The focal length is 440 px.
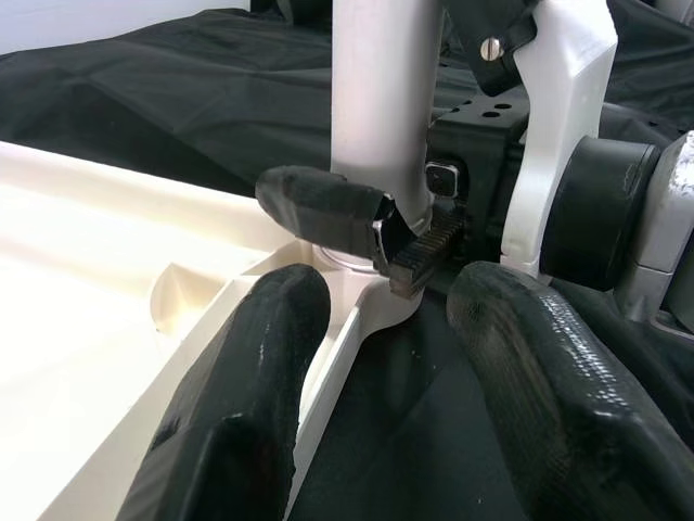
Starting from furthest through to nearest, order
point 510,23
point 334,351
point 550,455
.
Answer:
1. point 334,351
2. point 510,23
3. point 550,455

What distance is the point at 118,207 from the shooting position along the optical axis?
0.22m

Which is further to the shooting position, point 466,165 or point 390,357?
point 390,357

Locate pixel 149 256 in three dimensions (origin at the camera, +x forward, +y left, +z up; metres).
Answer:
(0.211, 0.096, 0.001)

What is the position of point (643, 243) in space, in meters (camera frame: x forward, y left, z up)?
(0.115, -0.076, 0.004)

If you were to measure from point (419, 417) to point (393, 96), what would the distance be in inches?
5.05

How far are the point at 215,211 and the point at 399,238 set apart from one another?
101 millimetres

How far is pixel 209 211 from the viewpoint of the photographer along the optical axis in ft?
0.68

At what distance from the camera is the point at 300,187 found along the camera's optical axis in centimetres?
15.6

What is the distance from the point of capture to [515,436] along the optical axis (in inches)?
2.70

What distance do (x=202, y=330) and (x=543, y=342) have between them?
116 millimetres

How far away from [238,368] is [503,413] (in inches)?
1.70

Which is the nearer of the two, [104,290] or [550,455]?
[550,455]

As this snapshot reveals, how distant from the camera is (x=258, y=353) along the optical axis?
65mm

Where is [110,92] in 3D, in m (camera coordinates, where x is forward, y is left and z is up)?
(0.393, 0.214, 0.148)

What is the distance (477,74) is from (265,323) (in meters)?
0.10

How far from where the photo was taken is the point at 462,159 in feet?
0.46

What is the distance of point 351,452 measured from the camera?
6.89 inches

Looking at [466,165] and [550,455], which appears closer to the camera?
[550,455]

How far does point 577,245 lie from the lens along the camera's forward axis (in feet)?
0.41

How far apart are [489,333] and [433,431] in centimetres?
11.8

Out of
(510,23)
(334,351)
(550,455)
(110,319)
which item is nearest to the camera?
(550,455)

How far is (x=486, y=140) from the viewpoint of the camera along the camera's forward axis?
0.432 ft
